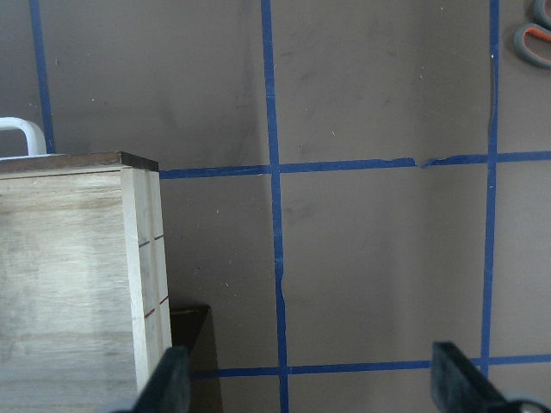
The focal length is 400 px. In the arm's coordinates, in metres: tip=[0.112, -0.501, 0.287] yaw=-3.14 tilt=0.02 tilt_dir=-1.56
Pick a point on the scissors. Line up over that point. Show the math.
Scissors: pixel (525, 51)
Where the gripper would land: (290, 238)
Gap right in the picture: about 0.245 m
Gap up in the picture: about 0.193 m
Picture right, in the arm's axes = (cos(yaw), sin(yaw)) = (cos(-3.14), sin(-3.14)) = (-1.000, -0.002)
Picture up, in the arm's axes = (-sin(yaw), cos(yaw)) = (0.002, -1.000)
Move = gap right * picture right + gap up * picture up = 0.245 * (-1.000, -0.002) + 0.193 * (0.002, -1.000) = (-0.245, -0.193) m
New position = tip + move = (0.112, -0.501) + (-0.245, -0.193) = (-0.133, -0.694) m
Length of the move = sqrt((-0.245)^2 + (-0.193)^2) = 0.312 m
Lined up before the move (within 0.02 m)? 0.312 >= 0.02, so no
